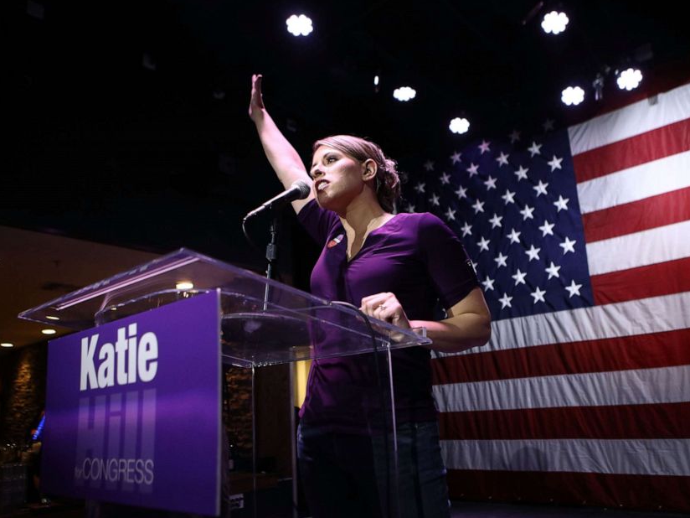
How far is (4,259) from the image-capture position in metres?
5.29

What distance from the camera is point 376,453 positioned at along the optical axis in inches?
34.9

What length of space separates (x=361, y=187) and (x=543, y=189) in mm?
3945

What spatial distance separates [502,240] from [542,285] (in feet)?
1.91

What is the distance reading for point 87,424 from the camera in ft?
2.88

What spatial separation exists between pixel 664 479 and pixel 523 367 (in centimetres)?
131

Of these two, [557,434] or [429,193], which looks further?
[429,193]

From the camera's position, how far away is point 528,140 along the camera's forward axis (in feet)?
16.5

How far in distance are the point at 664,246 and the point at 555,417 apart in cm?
164

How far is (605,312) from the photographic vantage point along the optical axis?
4.32m

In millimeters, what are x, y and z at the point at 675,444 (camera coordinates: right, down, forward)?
(2421, 1359, 3842)

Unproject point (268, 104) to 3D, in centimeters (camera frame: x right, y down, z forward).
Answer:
(-74, -149, 527)

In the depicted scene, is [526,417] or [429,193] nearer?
[526,417]

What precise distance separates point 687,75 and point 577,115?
0.88 metres

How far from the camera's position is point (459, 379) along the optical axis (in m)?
5.09

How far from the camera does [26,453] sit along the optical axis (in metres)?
4.98

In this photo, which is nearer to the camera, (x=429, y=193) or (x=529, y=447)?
(x=529, y=447)

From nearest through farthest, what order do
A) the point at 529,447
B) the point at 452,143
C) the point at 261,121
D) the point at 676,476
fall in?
1. the point at 261,121
2. the point at 676,476
3. the point at 529,447
4. the point at 452,143

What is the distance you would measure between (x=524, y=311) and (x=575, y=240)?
0.76 metres

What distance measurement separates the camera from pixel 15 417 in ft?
37.3

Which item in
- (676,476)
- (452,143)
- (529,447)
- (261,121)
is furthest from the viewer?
(452,143)

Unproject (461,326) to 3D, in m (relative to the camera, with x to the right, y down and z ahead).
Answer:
(0.23, 0.13, 1.07)

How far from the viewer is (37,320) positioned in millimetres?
1177
